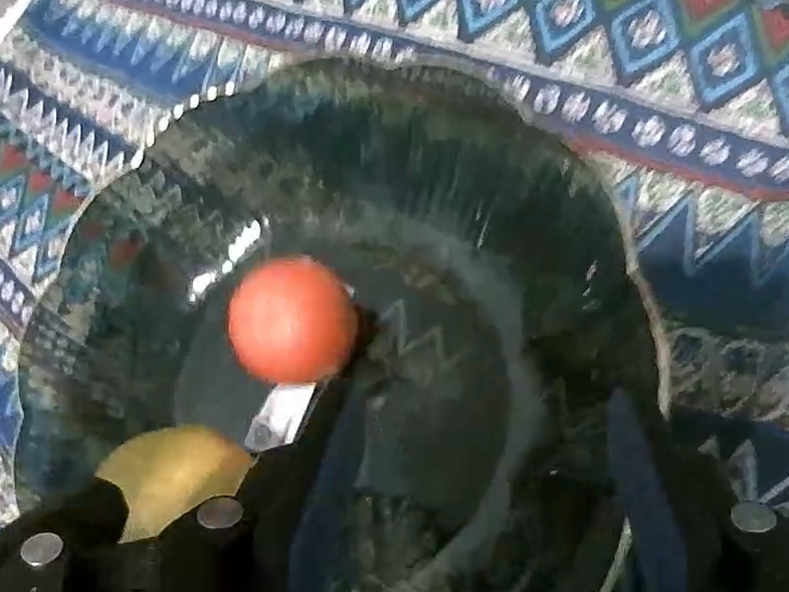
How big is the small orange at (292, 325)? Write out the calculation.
Real span: about 4.4 cm
Edges: (292, 257), (292, 383)
Span in the image = 383 - 257 = 126 px
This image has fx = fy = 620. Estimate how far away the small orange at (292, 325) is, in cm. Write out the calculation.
Depth = focal length * real span / span in the image = 620 * 4.4 / 126 = 21.7 cm
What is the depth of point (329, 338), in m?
0.205
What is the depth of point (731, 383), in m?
0.176
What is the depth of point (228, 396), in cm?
23.2
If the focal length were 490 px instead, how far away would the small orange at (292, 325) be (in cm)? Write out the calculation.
Depth = focal length * real span / span in the image = 490 * 4.4 / 126 = 17.1 cm
